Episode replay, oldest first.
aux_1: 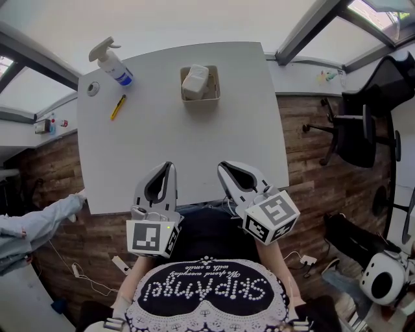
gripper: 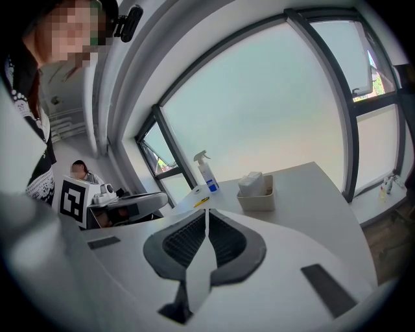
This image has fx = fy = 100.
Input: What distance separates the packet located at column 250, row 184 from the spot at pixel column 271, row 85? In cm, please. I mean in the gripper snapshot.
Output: 76.1
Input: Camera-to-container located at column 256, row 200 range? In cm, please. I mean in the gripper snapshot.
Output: 28.1
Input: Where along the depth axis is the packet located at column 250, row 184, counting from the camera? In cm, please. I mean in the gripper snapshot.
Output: 29.9
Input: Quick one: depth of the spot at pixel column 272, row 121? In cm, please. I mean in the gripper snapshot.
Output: 63.5
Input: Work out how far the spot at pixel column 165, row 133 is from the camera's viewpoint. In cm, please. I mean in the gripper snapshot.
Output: 110.7
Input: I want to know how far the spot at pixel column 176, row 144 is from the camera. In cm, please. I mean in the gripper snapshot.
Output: 115.9
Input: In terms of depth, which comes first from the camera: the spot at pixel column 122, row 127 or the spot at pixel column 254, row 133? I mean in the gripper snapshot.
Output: spot at pixel column 254, row 133
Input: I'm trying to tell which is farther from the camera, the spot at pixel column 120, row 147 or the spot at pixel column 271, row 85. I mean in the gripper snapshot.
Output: spot at pixel column 120, row 147
